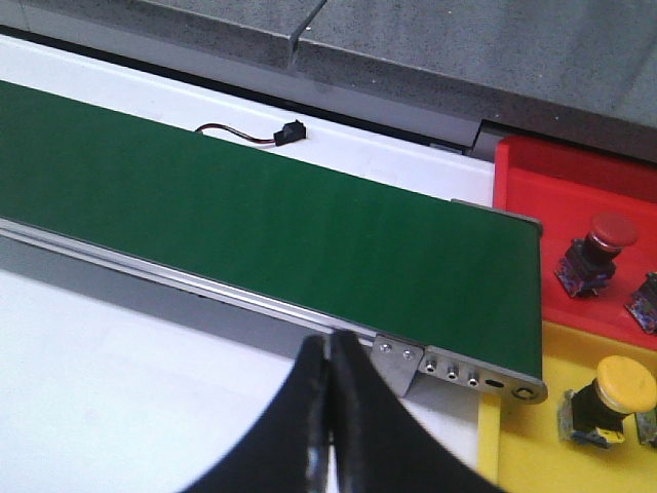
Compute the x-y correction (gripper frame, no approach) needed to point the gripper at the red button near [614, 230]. 231 mm right; 72 mm down
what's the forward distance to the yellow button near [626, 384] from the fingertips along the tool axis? approx. 174 mm
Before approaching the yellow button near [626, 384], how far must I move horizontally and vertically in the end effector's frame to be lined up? 188 mm right; 132 mm down
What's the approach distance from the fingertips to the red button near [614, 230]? approx. 296 mm
